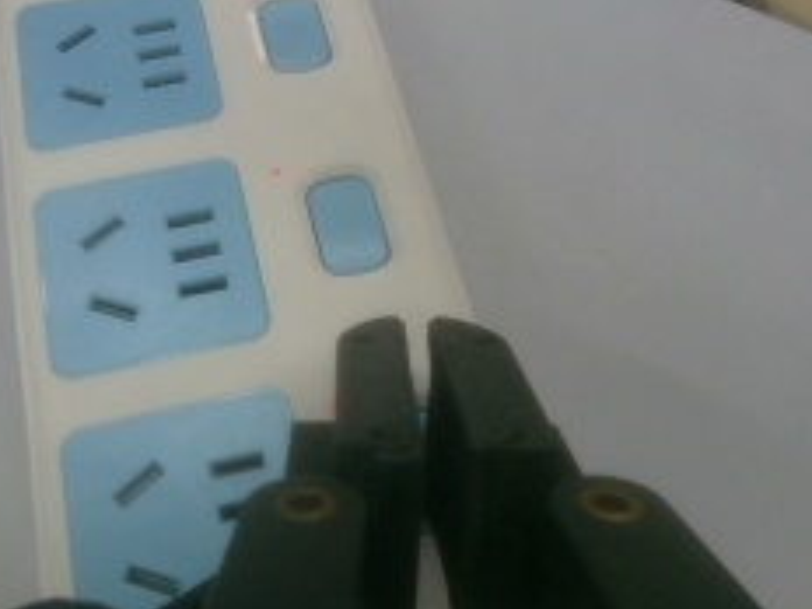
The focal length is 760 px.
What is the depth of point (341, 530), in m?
0.066
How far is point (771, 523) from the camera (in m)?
0.140
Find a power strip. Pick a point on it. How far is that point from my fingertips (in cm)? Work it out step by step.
Where the fingertips would meet: pixel (409, 376), depth: about 11.2 cm
Power strip: pixel (148, 211), depth: about 12.6 cm
Ahead = object depth - fingertip depth = 12.6 - 11.2 = 1.4 cm
Right of the fingertips: about -4.2 cm
Down from the fingertips: about -2.6 cm
Straight-line distance = sqrt(ahead^2 + right^2 + down^2) = sqrt(1.4^2 + (-4.2)^2 + (-2.6)^2) = 5.1 cm
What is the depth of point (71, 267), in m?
0.122
